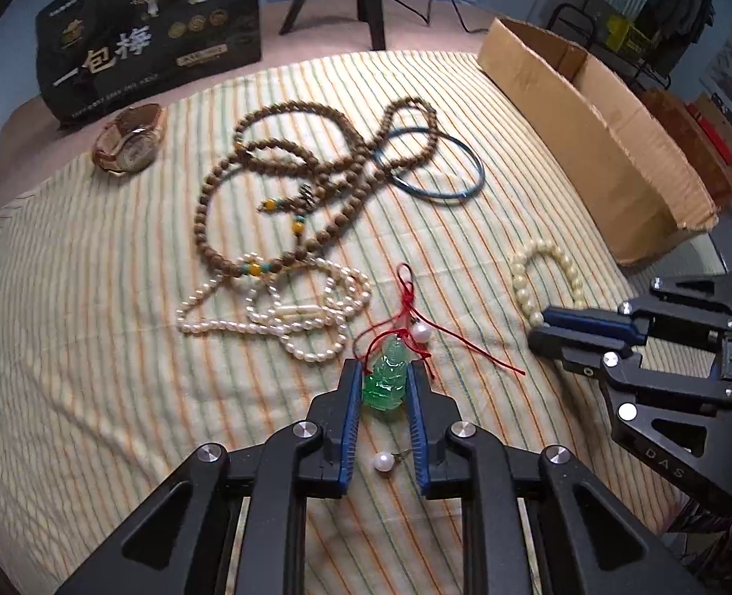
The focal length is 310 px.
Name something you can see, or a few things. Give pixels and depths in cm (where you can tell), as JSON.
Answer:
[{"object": "watch", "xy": [131, 142], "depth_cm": 14.0}, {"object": "pearl earring", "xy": [382, 461], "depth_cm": 11.3}, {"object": "red cord", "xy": [406, 295]}, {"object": "brown bead necklace", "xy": [330, 173]}, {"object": "white pearl necklace", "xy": [279, 315]}, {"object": "striped cloth", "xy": [101, 325]}]

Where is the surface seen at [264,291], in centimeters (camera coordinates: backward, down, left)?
(-13.5, -0.2, 4.6)

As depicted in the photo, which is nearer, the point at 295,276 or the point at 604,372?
the point at 604,372

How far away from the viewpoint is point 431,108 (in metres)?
0.192

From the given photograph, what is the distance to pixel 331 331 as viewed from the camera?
0.435 feet

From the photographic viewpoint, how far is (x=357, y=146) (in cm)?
17.0

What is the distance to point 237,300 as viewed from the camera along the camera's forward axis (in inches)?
5.23

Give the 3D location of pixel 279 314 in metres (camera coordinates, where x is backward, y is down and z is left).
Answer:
(-0.132, 0.007, 0.037)

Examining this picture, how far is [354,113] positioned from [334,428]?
0.192 m

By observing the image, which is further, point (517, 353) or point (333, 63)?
point (333, 63)

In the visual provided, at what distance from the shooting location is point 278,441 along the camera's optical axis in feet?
0.243

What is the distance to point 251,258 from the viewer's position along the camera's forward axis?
0.139 m

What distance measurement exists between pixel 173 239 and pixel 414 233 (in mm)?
126

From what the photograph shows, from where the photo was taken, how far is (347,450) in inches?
2.96

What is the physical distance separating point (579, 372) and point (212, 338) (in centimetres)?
16.4

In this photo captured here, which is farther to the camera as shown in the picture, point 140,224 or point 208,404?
point 140,224

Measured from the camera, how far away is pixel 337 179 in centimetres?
16.3

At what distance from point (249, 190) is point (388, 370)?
4.62 inches
